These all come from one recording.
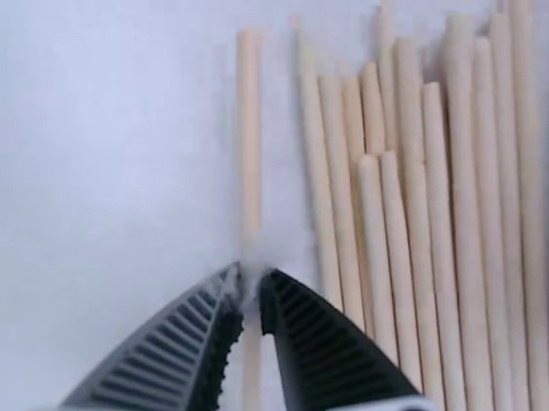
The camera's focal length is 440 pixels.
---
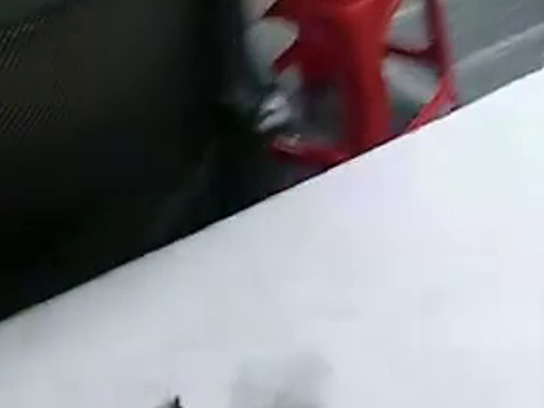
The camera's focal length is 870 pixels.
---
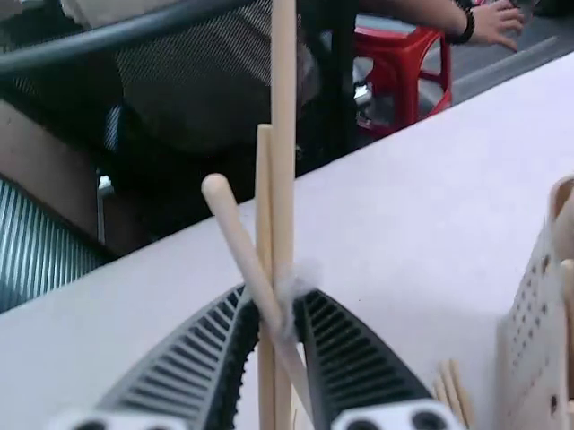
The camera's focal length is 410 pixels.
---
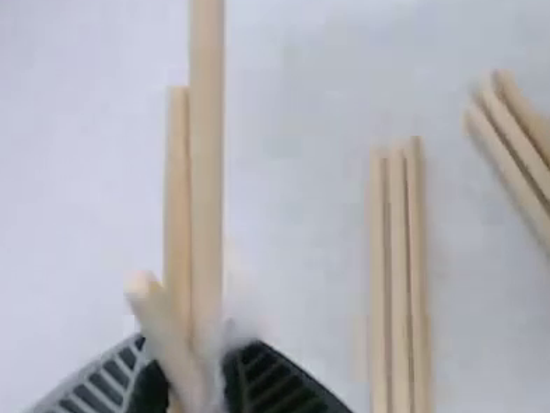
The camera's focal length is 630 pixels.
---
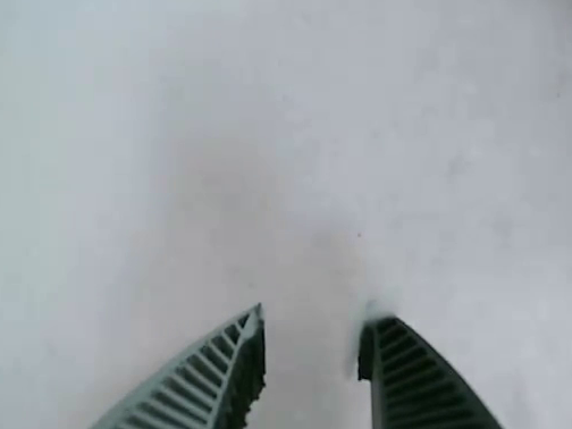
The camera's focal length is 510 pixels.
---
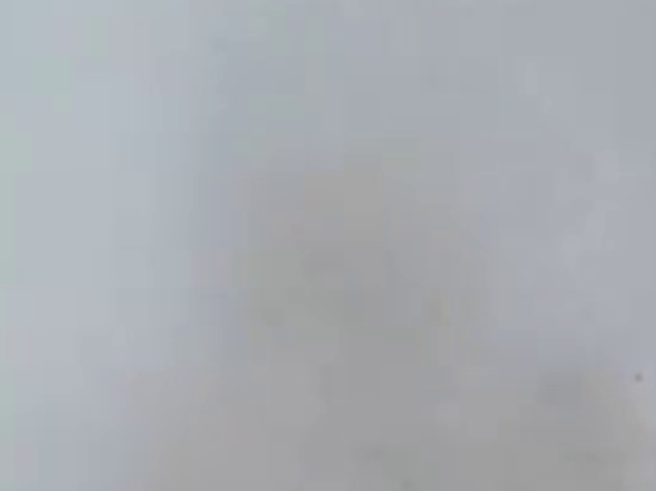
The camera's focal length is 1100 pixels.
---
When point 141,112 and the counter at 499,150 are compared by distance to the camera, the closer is the counter at 499,150.
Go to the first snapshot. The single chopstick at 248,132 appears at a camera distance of 12.4 cm.
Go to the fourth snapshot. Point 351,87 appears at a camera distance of 27.1 cm.
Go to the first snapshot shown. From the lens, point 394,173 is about 12.3 cm away.
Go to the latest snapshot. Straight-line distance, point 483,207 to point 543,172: 1.0 cm.
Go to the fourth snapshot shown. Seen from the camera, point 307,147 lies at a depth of 27.0 cm.
